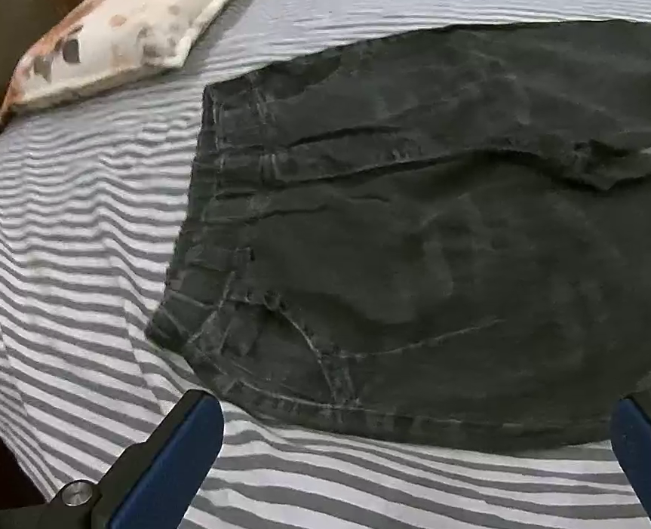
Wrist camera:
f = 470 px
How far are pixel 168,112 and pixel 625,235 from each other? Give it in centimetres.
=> About 49.7 cm apart.
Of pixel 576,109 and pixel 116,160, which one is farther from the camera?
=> Pixel 116,160, by depth.
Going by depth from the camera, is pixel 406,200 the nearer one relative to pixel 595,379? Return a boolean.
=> False
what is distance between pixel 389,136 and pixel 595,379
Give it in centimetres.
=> 24.6 cm
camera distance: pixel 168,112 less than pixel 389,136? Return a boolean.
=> False
